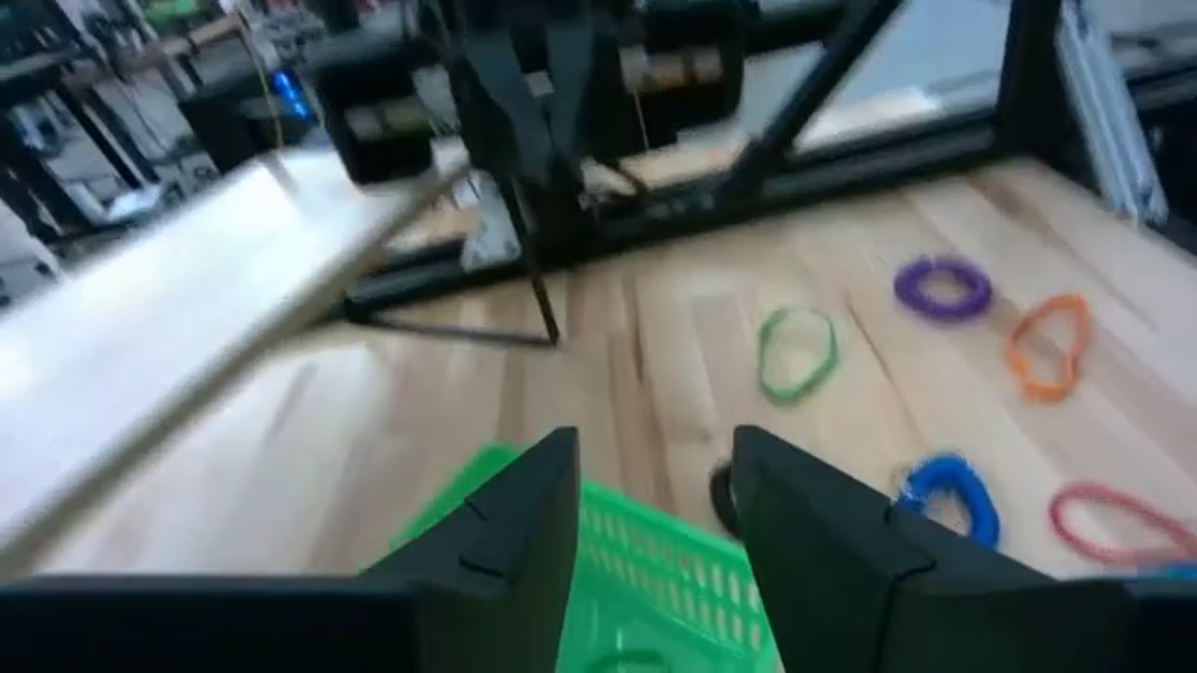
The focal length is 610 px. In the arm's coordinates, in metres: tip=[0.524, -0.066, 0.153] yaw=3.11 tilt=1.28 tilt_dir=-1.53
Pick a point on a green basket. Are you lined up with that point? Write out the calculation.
Green basket: at (666, 614)
Where the gripper would land if it went straight down: below the image
Gap right in the image ≈ -0.024 m
Gap up in the image ≈ 0.055 m
Image right, in the arm's axes = (cos(yaw), sin(yaw)) = (cos(3.11), sin(3.11)) = (-1.000, 0.032)
Image up, in the arm's axes = (-sin(yaw), cos(yaw)) = (-0.032, -1.000)
Move = gap right · image right + gap up · image up = -0.024 · (-1.000, 0.032) + 0.055 · (-0.032, -1.000) = (0.022, -0.056) m
Goal = tip + move = (0.524, -0.066) + (0.022, -0.056) = (0.546, -0.122) m
Length of the move = √(0.022² + (-0.056)²) = 0.060 m
Lined up (within 0.02 m)? 0.060 ≥ 0.02, so no
